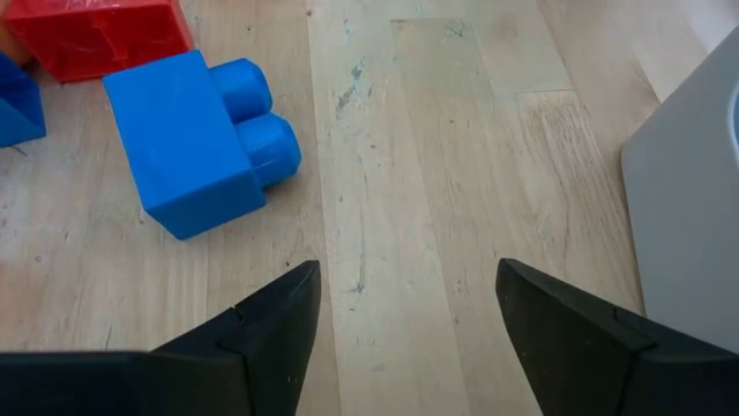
<question>From the camera, how far is the spot at column 546, row 387? A rough figure will do.</question>
<answer>0.08 m</answer>
<question>Say the depth of the blue block near column 202, row 140. A rough figure will do.</question>
<answer>0.14 m</answer>
<question>Give the depth of the spot at column 394, row 21 relative to the camera. A rough figure will do.</question>
<answer>0.21 m</answer>
